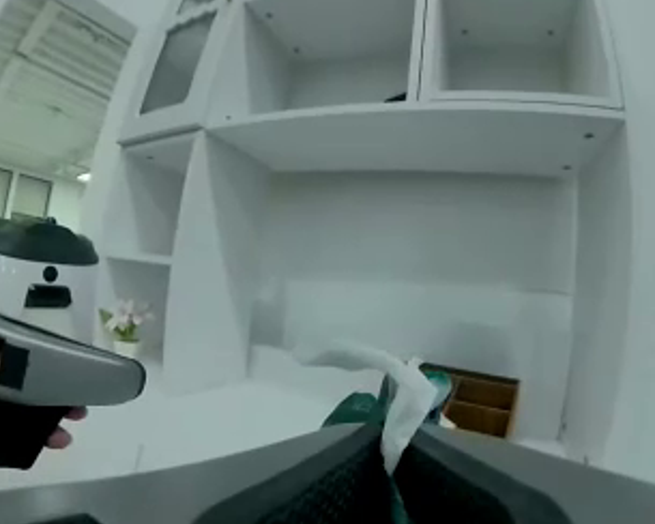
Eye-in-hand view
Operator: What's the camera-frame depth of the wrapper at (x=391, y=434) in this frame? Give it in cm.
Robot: about 9.1 cm
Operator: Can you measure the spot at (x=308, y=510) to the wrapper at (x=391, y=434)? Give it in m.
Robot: about 0.035 m
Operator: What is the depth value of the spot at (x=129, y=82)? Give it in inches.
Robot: about 59.0 in
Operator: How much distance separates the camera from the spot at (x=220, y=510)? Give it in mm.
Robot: about 55 mm
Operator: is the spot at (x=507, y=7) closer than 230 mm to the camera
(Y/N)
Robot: N
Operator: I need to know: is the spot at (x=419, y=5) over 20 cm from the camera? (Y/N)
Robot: Y
